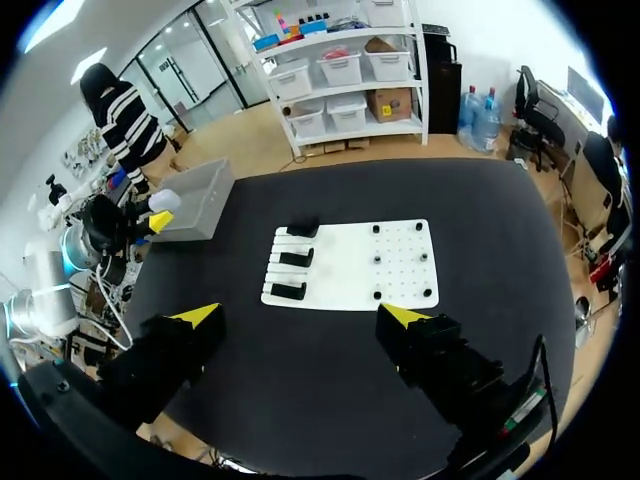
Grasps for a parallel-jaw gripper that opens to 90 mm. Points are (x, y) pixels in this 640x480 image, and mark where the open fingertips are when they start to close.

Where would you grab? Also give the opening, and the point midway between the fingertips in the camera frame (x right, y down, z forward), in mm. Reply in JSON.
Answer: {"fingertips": [[298, 272], [301, 252]], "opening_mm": 40, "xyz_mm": [-14, 51, 368]}

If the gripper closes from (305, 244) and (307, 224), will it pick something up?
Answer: Yes

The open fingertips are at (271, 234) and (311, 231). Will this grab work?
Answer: No

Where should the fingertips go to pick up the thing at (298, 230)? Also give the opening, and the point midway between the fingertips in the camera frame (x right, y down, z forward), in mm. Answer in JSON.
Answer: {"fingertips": [[302, 221], [311, 247]], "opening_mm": 63, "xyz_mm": [-2, 1, 396]}

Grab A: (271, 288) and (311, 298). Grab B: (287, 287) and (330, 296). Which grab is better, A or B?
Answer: A

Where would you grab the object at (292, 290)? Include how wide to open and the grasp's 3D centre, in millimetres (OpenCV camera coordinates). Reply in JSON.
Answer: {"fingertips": [[291, 307], [292, 281]], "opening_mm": 45, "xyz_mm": [-26, 102, 342]}

